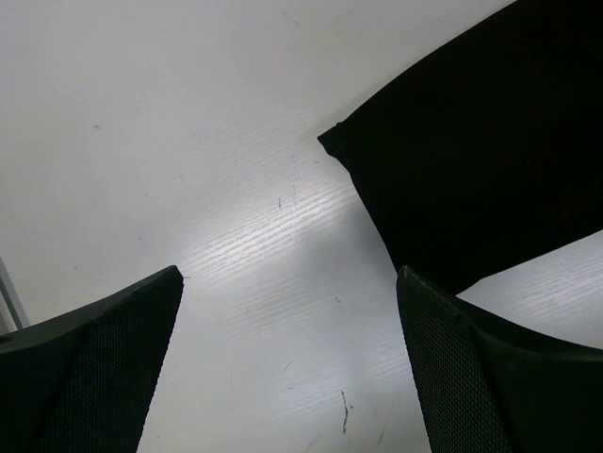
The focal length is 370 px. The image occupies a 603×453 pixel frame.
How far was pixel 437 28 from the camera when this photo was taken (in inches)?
12.32

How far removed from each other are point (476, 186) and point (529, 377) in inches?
10.85

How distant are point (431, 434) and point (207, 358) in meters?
0.283

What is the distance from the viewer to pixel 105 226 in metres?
0.358

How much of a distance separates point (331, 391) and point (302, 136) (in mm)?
233

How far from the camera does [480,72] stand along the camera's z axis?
30.5 centimetres

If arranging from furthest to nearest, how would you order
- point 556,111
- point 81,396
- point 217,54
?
1. point 217,54
2. point 556,111
3. point 81,396

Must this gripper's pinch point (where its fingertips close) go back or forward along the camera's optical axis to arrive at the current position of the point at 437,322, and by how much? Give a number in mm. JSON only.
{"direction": "back", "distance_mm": 47}

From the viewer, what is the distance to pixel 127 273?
14.08 inches

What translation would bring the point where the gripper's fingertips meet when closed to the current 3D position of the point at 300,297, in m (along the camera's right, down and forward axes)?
(0.005, 0.045, 0.189)

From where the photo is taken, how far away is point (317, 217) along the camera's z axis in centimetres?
33.3

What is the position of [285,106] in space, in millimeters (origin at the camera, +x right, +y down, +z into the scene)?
(-14, -111, 332)

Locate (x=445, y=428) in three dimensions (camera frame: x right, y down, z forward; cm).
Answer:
(3.8, 5.2, 9.7)

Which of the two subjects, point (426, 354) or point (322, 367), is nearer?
point (426, 354)

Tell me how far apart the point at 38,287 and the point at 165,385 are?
16.3 centimetres

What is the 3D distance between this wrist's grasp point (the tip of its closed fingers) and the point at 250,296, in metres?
0.204

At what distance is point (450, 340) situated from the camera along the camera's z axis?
0.093 m

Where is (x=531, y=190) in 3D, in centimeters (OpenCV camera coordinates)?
(19.0, -3.3, 30.3)

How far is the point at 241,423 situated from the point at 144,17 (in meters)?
0.394

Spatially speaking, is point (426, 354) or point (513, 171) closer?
point (426, 354)

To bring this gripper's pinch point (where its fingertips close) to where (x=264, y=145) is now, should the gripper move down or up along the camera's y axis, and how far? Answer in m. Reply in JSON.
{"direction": "up", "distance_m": 0.093}

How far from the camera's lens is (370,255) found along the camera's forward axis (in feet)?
1.078

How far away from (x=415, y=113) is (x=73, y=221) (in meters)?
0.338

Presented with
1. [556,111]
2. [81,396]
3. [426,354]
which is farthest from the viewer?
[556,111]

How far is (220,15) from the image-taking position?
0.335 meters

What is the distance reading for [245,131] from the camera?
0.337m
